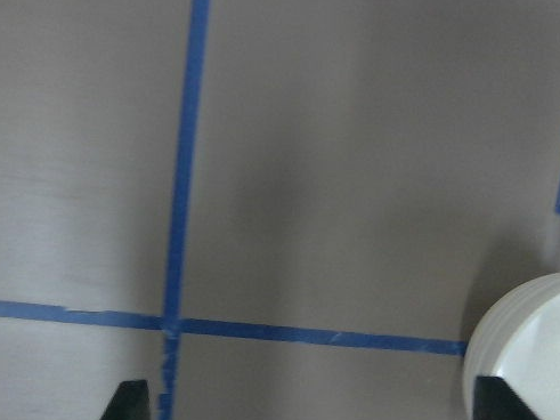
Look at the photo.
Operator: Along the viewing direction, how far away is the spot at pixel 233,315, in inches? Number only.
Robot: 14.8
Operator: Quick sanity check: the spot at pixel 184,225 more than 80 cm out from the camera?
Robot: no
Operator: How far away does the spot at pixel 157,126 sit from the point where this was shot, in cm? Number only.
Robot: 34.7
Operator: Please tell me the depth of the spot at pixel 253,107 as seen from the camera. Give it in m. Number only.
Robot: 0.350
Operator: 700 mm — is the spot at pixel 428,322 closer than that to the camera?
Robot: yes
